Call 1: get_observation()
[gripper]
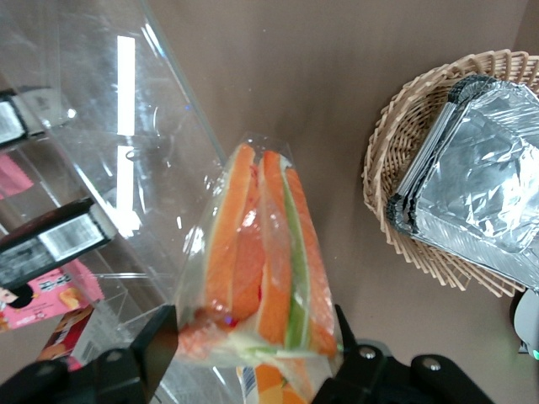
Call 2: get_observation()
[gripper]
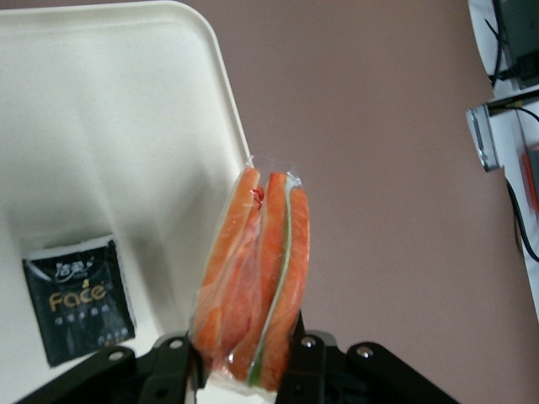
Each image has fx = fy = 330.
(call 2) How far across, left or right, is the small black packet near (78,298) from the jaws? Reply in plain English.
Centering the tool tip on the small black packet near (78,298) calls for a sideways translation of 0.118 metres to the left.
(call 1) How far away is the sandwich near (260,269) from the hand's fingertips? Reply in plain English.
The straight-line distance between the gripper tips and the sandwich near (260,269) is 0.044 metres.
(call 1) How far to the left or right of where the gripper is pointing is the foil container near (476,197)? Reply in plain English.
The horizontal offset in the image from the tool tip to the foil container near (476,197) is 0.229 metres to the right.
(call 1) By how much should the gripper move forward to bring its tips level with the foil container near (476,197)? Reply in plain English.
The forward distance from the fingertips along the tool axis to the foil container near (476,197) is 0.201 metres.
